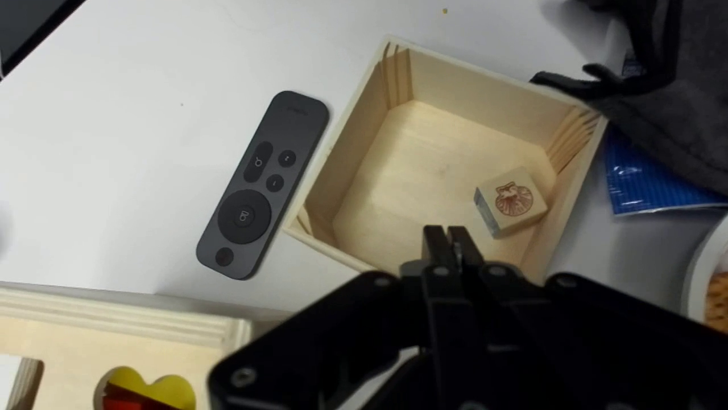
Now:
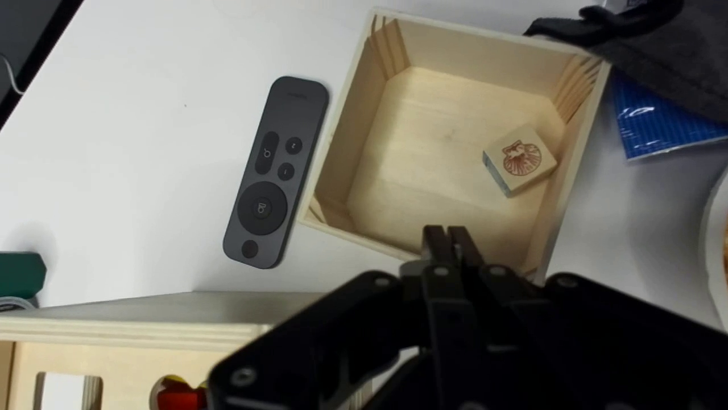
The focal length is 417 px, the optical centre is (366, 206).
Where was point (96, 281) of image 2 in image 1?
[51, 271]
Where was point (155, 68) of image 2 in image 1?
[158, 64]
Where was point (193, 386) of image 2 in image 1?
[148, 382]
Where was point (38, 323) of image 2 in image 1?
out of view
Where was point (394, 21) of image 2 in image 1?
[406, 51]
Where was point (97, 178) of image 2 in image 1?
[74, 164]
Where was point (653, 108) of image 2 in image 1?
[641, 170]
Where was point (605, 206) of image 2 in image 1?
[588, 259]
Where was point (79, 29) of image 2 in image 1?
[87, 16]
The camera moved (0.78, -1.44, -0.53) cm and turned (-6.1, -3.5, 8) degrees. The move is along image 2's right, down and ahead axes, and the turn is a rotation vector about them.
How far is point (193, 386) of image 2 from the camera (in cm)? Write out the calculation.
Same point in image 1: (148, 382)
Lens distortion: small
Without the rotation = (148, 382) rotated by (6.1, 3.5, -8) degrees = (209, 353)
Shift in y = 353 - 386 = -33 px
Pixels from centre = 353 - 206 = 147 px
Depth = (focal length * move down - pixels from centre * move ahead) / shift = (417 * (-1.44) - 147 * (-0.53)) / (-33) = (-600.48 - (-77.91)) / (-33) = -522.57 / (-33) = 15.8 cm
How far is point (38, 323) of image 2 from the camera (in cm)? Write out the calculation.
Same point in image 1: out of view, so can't triangulate
Depth by eye ≈ 16.5 cm
